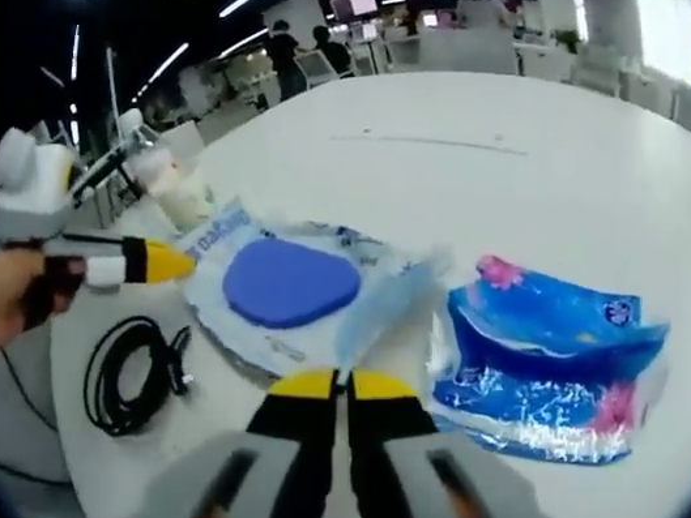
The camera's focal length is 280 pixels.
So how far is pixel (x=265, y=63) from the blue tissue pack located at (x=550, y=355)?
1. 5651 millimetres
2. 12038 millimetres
1.

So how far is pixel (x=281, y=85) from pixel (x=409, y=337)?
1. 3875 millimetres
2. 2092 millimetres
1.

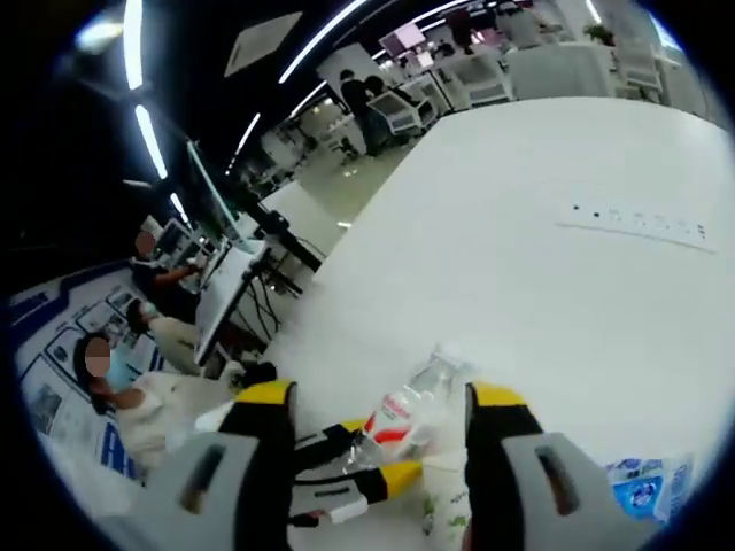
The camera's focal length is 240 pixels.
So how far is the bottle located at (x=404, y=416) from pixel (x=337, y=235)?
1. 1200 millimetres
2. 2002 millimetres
2.

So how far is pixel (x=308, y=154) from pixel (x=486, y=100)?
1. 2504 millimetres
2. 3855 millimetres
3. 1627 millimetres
2.

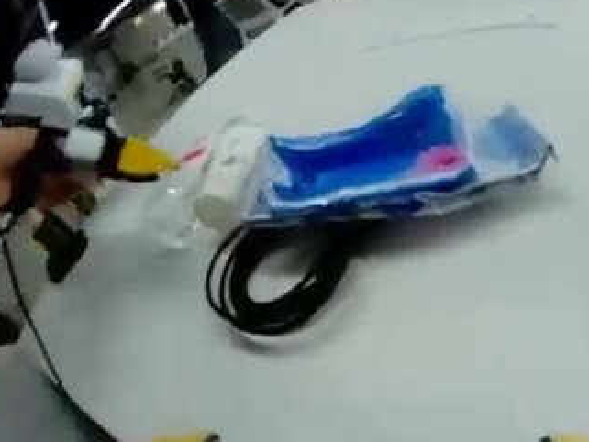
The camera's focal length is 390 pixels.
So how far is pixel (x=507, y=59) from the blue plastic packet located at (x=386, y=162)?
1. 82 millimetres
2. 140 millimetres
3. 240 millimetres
3.

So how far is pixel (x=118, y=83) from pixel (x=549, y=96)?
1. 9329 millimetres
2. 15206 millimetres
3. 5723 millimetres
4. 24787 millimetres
3.

